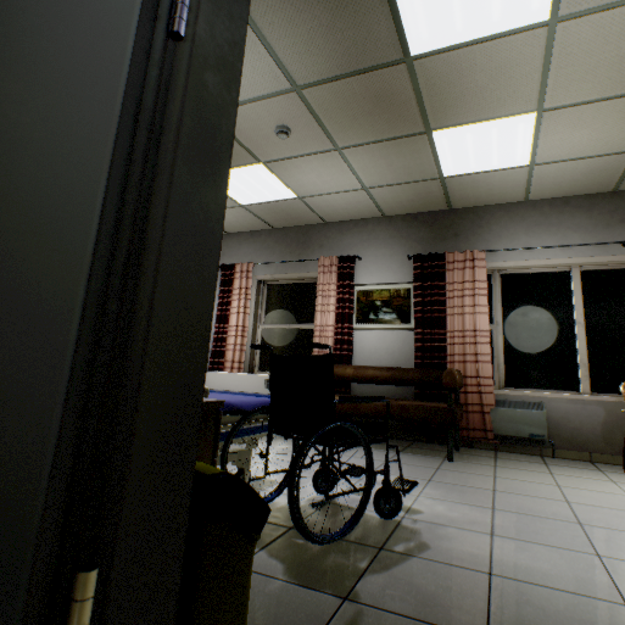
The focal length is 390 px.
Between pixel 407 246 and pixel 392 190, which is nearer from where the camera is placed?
pixel 392 190

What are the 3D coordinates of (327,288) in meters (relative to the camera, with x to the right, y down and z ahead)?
(0.24, -0.40, 6.03)

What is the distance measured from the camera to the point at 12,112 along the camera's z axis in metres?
0.90

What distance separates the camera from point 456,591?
64.2 inches

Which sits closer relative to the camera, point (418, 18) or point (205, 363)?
point (205, 363)

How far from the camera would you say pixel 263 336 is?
677cm

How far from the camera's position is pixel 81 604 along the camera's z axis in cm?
76

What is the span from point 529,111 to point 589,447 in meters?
3.78

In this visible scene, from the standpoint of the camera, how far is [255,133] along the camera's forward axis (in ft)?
13.4

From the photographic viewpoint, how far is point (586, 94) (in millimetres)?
3126

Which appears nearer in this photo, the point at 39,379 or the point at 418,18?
the point at 39,379

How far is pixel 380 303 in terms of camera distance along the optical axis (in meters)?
5.83

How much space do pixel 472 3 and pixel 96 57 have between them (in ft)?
8.65

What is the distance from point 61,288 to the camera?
31.7 inches

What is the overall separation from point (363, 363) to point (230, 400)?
11.1 feet

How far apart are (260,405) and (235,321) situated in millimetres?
3908

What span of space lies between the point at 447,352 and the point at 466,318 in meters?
0.51

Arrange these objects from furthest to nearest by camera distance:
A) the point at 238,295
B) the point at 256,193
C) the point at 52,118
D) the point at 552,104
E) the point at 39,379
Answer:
the point at 238,295 → the point at 256,193 → the point at 552,104 → the point at 52,118 → the point at 39,379

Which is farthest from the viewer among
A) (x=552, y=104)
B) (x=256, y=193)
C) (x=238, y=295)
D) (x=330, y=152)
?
(x=238, y=295)

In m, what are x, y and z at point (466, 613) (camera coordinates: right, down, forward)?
(0.57, 1.10, 1.48)

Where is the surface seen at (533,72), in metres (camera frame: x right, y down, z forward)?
(1.79, -1.94, 2.94)

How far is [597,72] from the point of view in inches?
114

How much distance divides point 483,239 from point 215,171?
510cm
